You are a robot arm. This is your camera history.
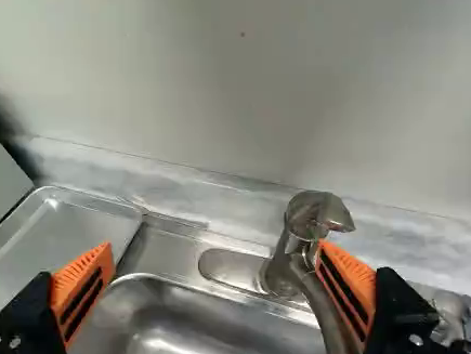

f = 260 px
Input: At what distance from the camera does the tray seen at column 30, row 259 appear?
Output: 15.2 inches
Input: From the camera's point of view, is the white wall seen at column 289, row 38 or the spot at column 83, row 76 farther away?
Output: The spot at column 83, row 76
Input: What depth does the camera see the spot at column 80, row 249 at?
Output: 15.8 inches
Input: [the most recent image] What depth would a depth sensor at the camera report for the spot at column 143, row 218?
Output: 17.3 inches
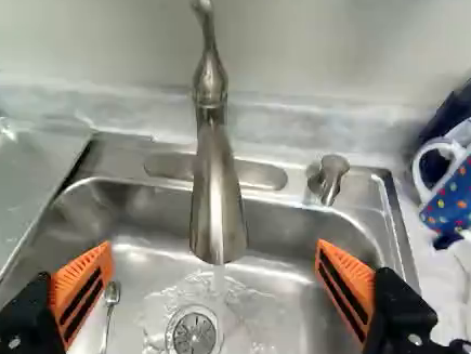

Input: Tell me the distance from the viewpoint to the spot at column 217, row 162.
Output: 8.6 inches
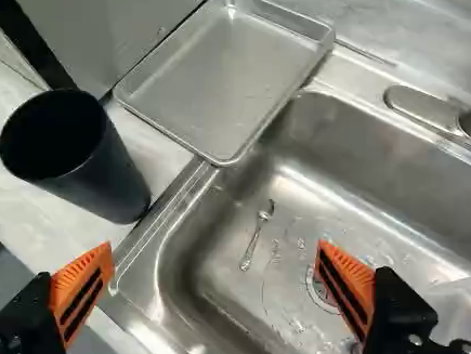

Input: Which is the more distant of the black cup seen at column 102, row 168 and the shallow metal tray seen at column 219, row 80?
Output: The shallow metal tray
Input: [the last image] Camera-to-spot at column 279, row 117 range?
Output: 17.0 inches
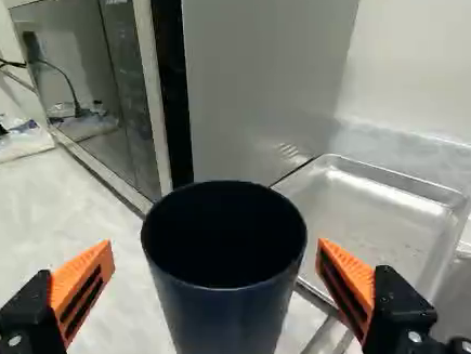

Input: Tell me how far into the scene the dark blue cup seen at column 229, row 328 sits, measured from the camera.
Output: 4.4 inches
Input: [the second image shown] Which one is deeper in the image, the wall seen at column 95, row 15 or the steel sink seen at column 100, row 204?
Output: The steel sink
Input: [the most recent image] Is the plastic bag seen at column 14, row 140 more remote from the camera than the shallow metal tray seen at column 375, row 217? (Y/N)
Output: Y
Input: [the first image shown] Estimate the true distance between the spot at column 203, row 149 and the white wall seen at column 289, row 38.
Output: 7.2 inches
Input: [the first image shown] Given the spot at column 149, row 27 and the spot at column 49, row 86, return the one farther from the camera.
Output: The spot at column 49, row 86
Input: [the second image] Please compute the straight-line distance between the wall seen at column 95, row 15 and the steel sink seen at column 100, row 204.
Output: 12.5 inches
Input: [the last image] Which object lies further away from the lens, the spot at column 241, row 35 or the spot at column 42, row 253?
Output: The spot at column 42, row 253
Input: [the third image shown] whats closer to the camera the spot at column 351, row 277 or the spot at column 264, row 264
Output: The spot at column 351, row 277
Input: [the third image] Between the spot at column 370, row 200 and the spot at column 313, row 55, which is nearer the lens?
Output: The spot at column 313, row 55
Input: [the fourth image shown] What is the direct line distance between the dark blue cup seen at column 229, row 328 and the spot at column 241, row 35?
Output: 9.8 inches
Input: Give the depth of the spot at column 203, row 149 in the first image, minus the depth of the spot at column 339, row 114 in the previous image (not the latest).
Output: -2.6 inches
